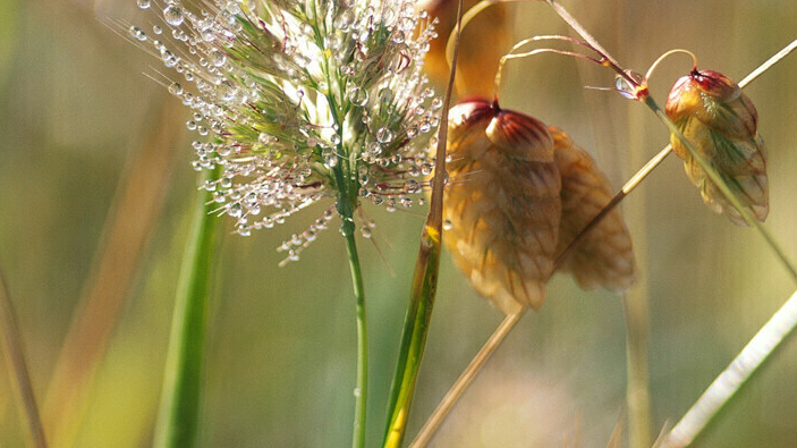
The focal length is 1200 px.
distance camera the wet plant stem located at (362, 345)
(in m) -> 0.079 metres.
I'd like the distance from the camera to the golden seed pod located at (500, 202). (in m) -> 0.082 metres.
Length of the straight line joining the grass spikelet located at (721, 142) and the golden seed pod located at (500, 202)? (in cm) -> 1.5 centimetres.
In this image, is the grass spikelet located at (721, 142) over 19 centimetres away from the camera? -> No.
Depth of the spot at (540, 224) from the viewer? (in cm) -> 8.1 centimetres.
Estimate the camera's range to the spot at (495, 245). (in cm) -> 8.2 centimetres.
